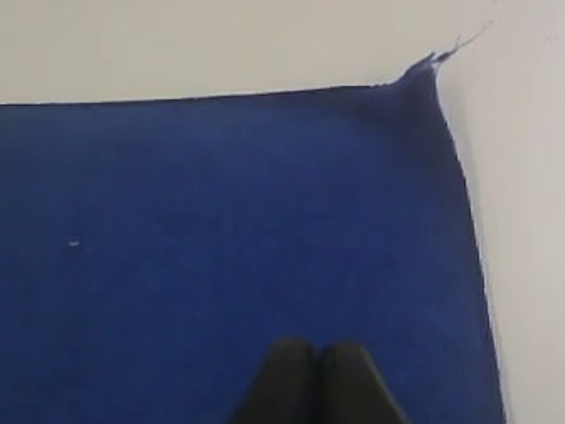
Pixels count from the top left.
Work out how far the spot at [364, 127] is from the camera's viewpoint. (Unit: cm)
46.6 cm

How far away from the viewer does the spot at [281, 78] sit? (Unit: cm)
49.5 cm

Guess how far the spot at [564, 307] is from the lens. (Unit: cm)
38.9 cm

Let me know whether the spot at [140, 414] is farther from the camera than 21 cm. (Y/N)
Y

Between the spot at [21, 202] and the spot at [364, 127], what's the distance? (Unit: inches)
7.5 in

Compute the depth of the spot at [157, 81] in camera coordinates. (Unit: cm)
49.9 cm

